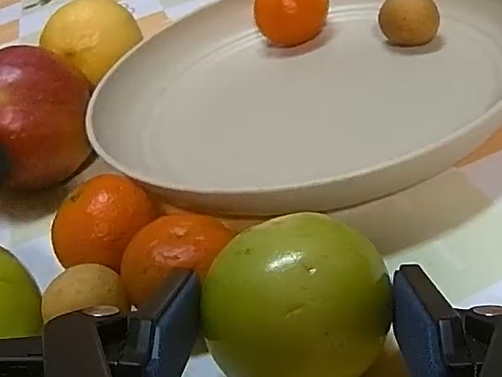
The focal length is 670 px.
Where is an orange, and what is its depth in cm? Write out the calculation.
Position in the image: (171, 243)
Edges: (121, 275), (226, 226)
Apparent size = sqrt((226 - 121)**2 + (275 - 226)**2) = 116 px
Physical size ~ 3.5 cm
Depth = focal length * physical size / apparent size = 670 * 3.5 / 116 = 20.2 cm
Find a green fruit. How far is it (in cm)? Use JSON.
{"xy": [294, 308], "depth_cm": 12.6}
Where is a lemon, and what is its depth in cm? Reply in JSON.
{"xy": [92, 29], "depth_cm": 31.6}
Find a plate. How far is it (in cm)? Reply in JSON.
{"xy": [226, 122], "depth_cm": 29.2}
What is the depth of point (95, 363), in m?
0.082
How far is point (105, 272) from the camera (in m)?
0.195
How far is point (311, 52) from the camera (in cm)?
33.2
